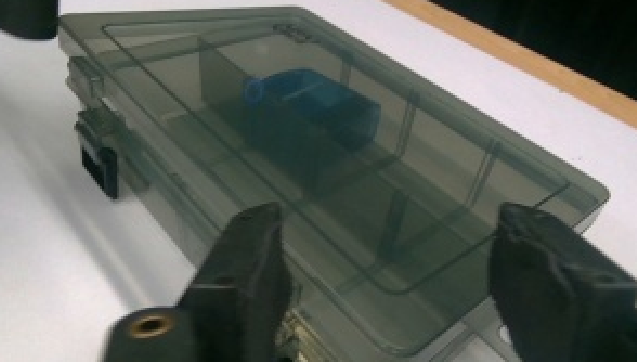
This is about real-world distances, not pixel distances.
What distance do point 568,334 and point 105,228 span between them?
18.0 centimetres

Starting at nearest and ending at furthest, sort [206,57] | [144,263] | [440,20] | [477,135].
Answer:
[144,263]
[477,135]
[206,57]
[440,20]

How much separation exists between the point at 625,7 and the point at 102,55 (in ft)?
6.632

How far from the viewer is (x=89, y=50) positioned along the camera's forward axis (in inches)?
7.84

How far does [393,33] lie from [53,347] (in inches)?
13.06

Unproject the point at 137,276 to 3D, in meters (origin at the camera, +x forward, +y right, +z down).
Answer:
(0.181, -0.069, 0.037)

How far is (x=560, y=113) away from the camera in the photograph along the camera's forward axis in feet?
1.044

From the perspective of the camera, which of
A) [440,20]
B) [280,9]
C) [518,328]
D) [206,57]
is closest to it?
[518,328]

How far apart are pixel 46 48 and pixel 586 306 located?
33.3 centimetres

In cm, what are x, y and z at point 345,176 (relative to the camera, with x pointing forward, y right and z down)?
(19.5, 1.1, -0.2)

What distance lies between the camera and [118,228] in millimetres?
199

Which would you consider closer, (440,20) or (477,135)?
(477,135)

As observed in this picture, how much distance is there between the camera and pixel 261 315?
0.255 ft

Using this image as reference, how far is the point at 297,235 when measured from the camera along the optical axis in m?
0.205

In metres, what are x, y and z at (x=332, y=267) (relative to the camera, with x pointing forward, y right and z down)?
(0.192, 0.006, 0.036)

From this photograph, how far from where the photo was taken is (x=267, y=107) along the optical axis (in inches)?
8.75

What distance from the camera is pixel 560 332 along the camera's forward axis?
0.237 ft

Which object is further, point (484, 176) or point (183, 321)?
point (484, 176)

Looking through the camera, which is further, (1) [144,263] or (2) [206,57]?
(2) [206,57]

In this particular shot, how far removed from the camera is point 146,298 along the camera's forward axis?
0.571ft

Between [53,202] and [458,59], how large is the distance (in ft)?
0.966

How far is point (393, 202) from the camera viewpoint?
17.7cm

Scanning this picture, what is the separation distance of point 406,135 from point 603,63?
197.5 cm
